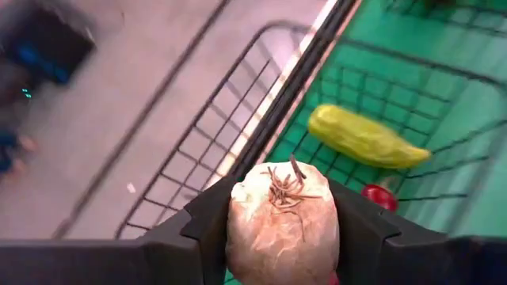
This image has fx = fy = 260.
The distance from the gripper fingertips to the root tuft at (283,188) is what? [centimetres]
2.6

